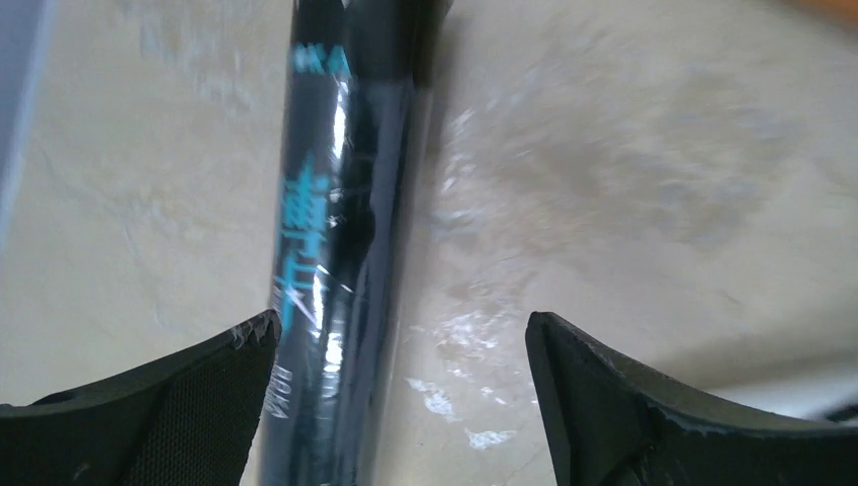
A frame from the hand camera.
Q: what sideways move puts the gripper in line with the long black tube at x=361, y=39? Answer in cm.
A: left by 2.0 cm
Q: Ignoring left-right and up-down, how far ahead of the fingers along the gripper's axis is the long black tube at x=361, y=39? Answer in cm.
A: 8.8 cm
